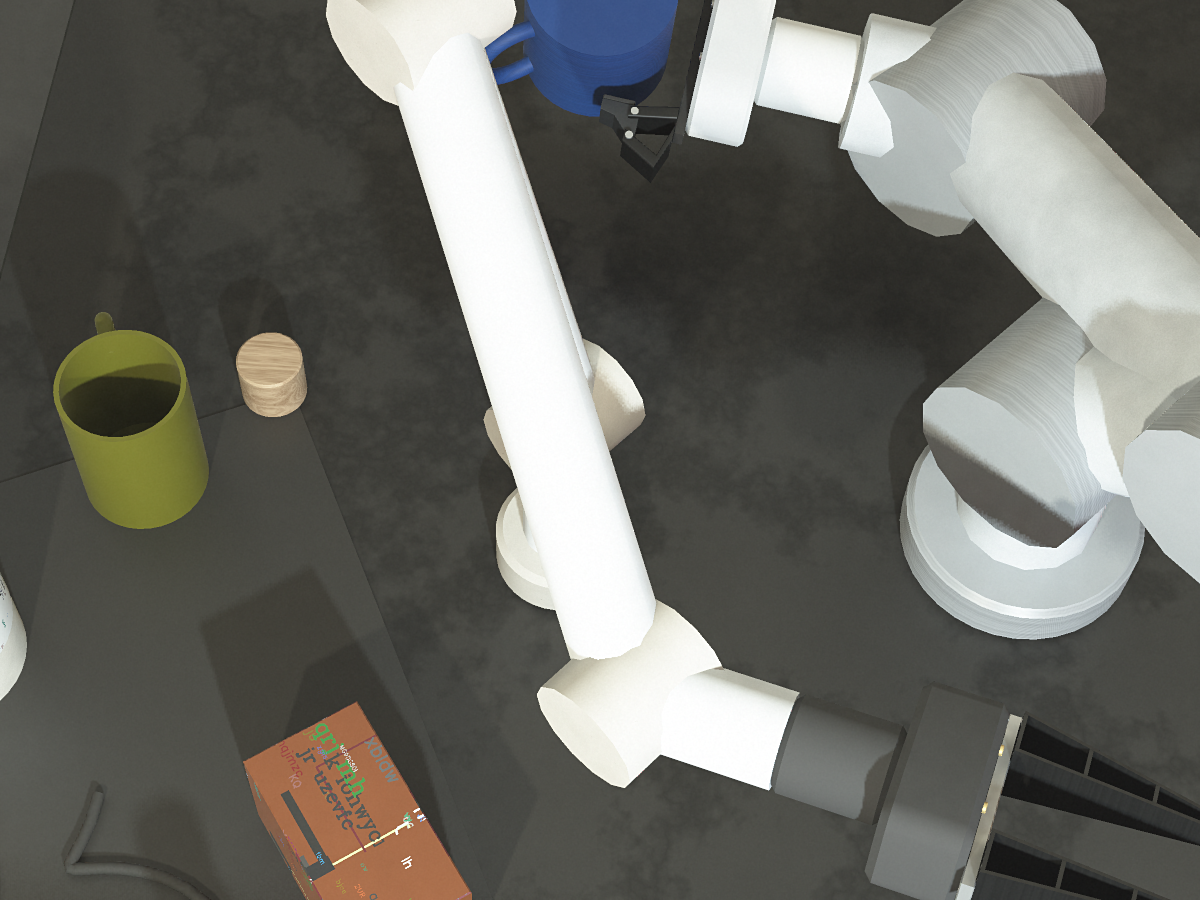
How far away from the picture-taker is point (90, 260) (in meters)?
1.395

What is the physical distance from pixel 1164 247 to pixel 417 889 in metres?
0.494

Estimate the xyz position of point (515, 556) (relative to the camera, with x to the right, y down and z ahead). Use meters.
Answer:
(-0.048, 0.060, 1.259)

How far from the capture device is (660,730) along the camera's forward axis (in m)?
0.960

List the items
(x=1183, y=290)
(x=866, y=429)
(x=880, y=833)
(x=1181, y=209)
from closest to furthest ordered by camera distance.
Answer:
(x=880, y=833) → (x=1183, y=290) → (x=866, y=429) → (x=1181, y=209)

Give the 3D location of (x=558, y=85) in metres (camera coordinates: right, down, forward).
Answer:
(-0.024, -0.213, 1.307)

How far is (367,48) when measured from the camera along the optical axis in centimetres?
98.2

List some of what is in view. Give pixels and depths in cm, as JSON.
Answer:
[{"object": "mug", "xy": [127, 403], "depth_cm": 130.9}]

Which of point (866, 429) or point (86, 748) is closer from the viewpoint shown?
point (86, 748)

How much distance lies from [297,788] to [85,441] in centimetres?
23.3

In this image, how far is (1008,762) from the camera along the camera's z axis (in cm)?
96.3

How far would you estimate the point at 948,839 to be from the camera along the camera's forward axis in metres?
0.911

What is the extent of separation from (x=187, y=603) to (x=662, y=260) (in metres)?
0.368

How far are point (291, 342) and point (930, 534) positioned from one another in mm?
391

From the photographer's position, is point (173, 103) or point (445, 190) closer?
point (445, 190)

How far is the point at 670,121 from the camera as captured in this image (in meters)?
1.280

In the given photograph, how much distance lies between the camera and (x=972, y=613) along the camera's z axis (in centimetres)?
126.7

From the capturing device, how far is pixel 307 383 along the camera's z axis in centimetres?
135.4
